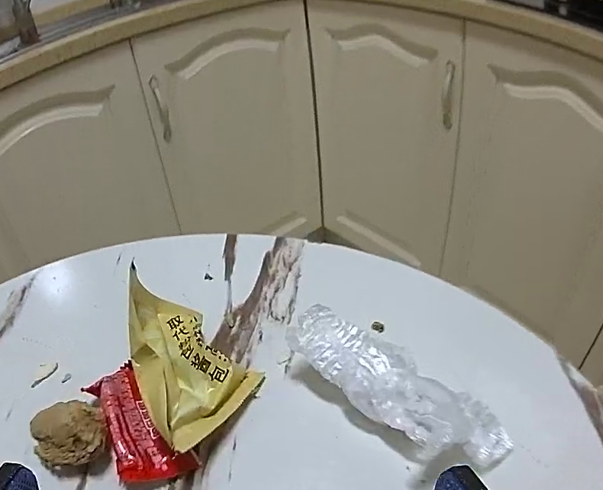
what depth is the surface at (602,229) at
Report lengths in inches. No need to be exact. Estimated at 29 in.
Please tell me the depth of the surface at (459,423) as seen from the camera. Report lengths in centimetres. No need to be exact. Maybe 19 cm.
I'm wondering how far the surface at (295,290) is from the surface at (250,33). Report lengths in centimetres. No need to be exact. It's about 84 cm.
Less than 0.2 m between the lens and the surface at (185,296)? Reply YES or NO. NO
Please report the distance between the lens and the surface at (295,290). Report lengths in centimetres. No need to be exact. The surface at (295,290) sits about 29 cm away.
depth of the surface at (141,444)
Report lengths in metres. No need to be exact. About 0.19 m from the camera.
